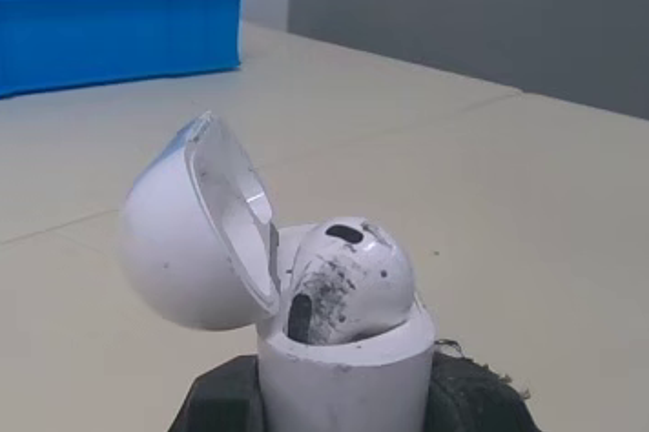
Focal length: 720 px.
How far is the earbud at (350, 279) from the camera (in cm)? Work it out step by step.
Actual size ≈ 1.4 cm
Edges: (350, 217), (350, 341)
Size in pixels = 341 - 217 = 124 px
Depth = focal length · actual size / size in pixels = 720 · 1.4 / 124 = 8.1 cm
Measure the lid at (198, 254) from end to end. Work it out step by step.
Actual size ≈ 2.3 cm
Edges: (191, 123), (203, 329)
Size in pixels = √((203 - 191)² + (329 - 123)²) = 206 px
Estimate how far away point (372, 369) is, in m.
0.074
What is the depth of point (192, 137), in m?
0.077
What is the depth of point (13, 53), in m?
0.502
